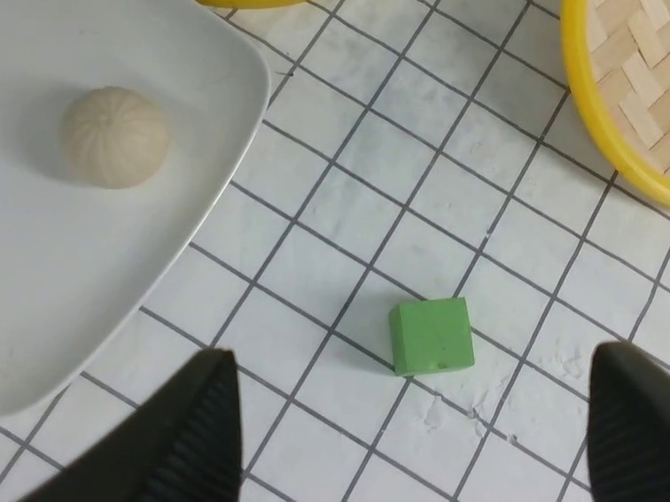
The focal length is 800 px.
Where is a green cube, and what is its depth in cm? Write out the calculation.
Location: (431, 332)
Edge pixels: (392, 340), (470, 332)
Size in the image = √((470 − 392)² + (340 − 332)²) = 78 px
Physical size ≈ 3.9 cm
Distance = focal length × physical size ÷ size in the image = 800 × 3.9 ÷ 78 = 40.0 cm
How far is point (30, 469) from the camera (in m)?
0.377
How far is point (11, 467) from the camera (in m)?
0.376
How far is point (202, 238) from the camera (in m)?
0.424
